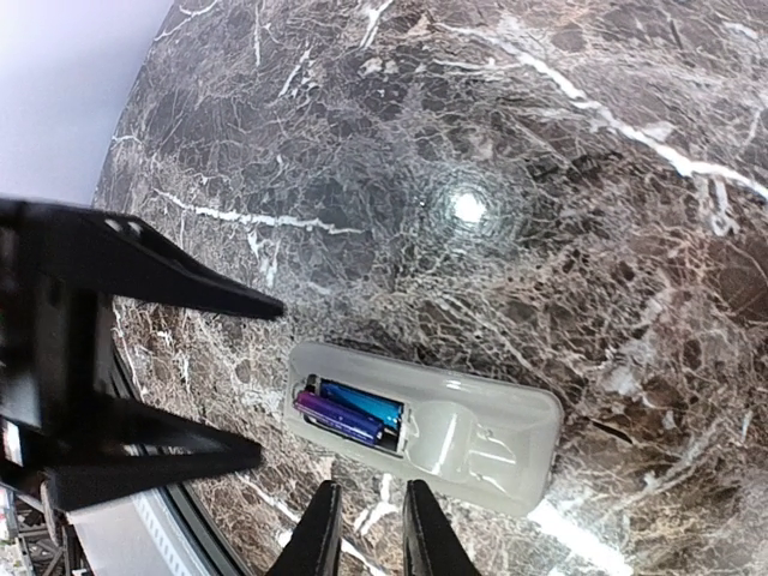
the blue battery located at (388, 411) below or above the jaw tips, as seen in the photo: Above.
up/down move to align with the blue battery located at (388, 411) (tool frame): 1.1 in down.
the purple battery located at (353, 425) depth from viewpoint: 6.5 in.
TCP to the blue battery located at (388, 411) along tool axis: 2.5 in.
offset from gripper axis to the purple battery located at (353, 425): 0.3 in left / 1.4 in down.
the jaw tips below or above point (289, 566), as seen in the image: Above.
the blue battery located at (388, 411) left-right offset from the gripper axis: 0.2 in right.
